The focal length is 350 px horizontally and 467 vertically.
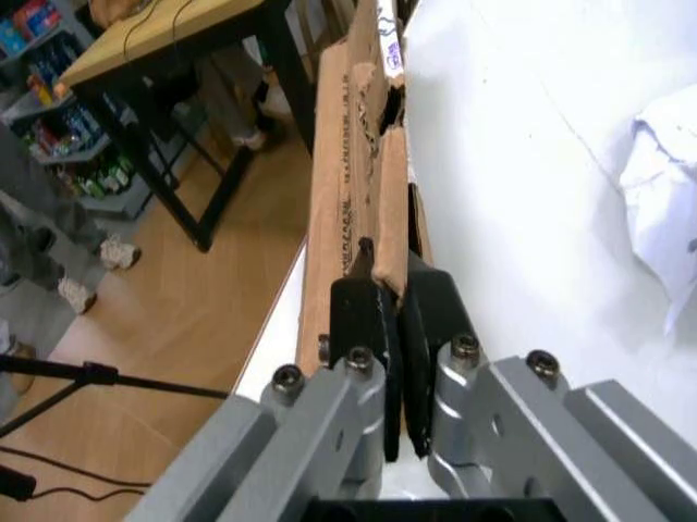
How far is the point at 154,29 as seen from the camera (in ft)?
3.139

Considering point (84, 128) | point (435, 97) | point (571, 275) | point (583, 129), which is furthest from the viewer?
point (84, 128)

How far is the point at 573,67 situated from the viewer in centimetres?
20.5

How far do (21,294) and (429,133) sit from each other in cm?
302.7

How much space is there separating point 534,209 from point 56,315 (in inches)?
99.23

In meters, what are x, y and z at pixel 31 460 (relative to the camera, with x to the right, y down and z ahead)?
(-1.308, 0.615, 1.435)

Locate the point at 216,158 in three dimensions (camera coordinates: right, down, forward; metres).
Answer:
(-0.750, -0.445, 2.005)

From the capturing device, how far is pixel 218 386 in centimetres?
124.9

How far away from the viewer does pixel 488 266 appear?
6.49 inches

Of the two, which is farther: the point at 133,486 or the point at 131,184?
the point at 131,184

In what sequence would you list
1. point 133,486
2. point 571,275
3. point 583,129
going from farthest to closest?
point 133,486, point 583,129, point 571,275

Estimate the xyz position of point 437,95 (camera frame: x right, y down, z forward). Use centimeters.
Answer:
(6.3, -8.8, 24.7)

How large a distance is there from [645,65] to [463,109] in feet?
0.303

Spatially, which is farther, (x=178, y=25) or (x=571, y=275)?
(x=178, y=25)

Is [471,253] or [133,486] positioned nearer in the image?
[471,253]

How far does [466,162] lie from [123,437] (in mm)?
1526

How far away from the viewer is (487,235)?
173 mm

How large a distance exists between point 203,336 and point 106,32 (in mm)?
952

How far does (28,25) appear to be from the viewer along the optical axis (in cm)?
178.9

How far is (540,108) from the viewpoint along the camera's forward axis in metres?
0.200

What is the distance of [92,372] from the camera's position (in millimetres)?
770

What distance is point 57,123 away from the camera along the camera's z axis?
208.3cm

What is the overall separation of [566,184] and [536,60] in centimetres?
8.7
